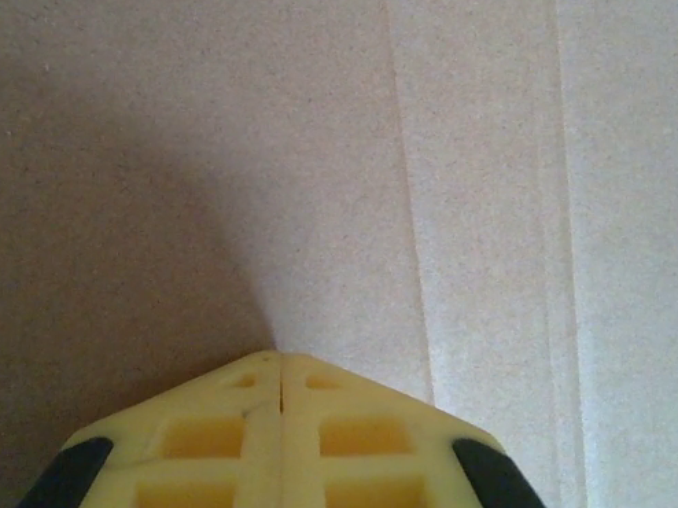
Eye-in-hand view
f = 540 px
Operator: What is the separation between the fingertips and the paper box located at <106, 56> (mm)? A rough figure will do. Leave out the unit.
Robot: 60
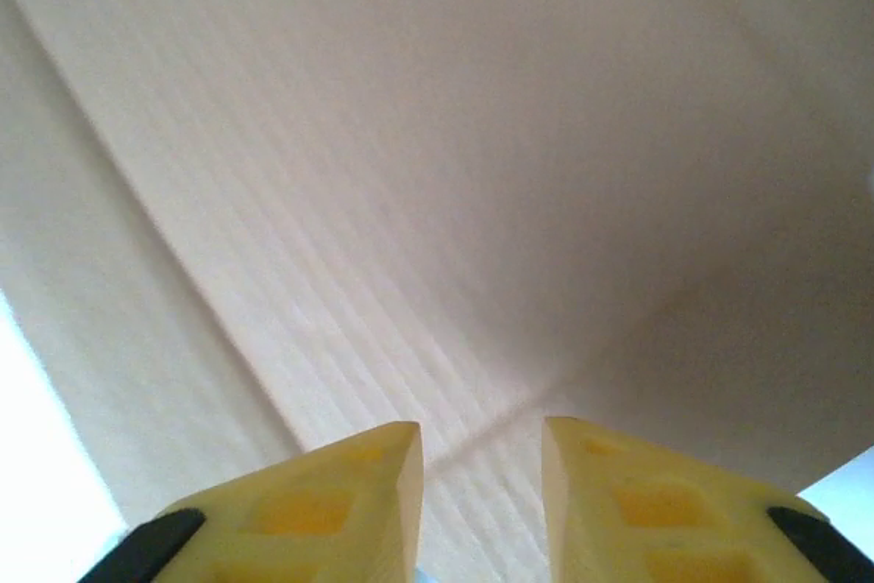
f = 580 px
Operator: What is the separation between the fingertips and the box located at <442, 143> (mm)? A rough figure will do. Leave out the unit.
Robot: 86
